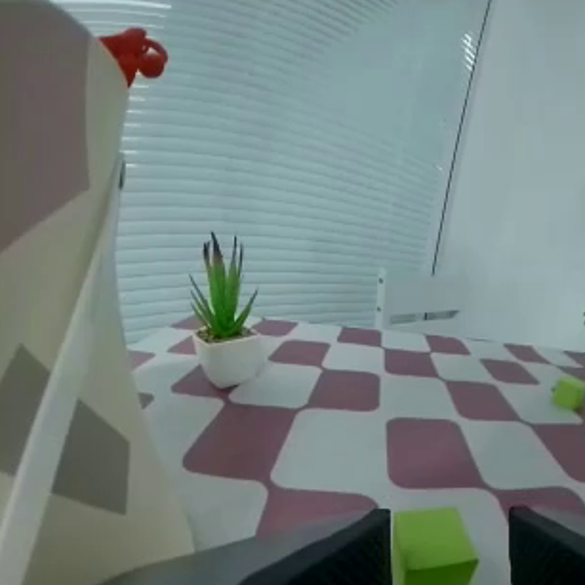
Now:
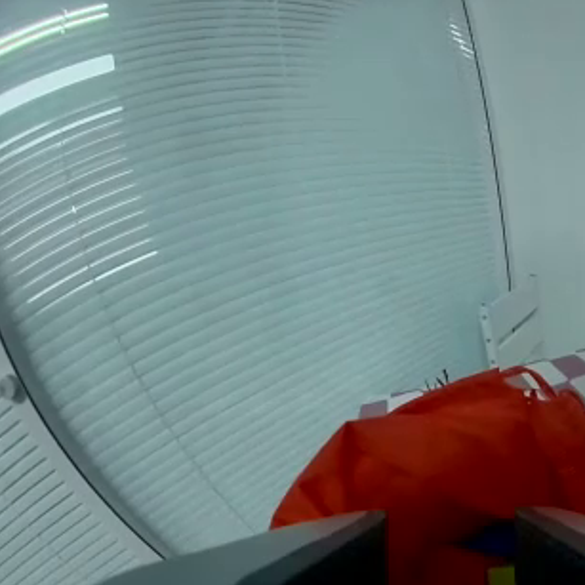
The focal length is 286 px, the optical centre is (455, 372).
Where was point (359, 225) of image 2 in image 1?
[276, 131]
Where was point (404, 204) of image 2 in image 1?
[336, 134]
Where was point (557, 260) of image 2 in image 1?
[497, 273]
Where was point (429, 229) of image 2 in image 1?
[355, 170]
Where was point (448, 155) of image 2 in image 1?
[407, 114]
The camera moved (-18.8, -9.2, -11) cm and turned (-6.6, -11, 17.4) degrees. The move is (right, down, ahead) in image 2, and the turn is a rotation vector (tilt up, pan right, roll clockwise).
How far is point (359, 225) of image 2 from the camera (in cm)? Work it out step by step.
Match in image 1: (276, 131)
Lens distortion: too large to triangulate
Estimated depth ≈ 51.1 cm
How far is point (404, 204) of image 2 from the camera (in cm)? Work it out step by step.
Match in image 1: (336, 134)
Lens distortion: too large to triangulate
Estimated depth ≈ 57.1 cm
